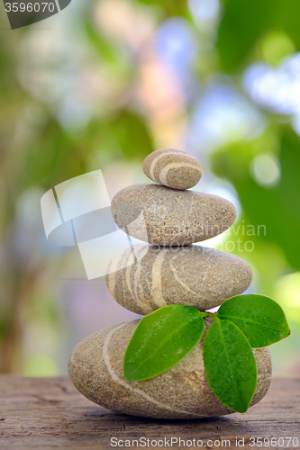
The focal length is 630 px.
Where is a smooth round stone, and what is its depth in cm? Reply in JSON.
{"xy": [153, 391], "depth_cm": 30.5}
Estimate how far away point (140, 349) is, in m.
0.299
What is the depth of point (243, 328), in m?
0.307
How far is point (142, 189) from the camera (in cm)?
33.1
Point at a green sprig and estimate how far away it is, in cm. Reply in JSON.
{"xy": [218, 343], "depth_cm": 29.9}
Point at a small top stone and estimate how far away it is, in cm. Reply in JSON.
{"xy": [173, 168], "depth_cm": 32.5}
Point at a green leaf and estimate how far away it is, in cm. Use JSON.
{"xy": [230, 365], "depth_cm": 29.5}
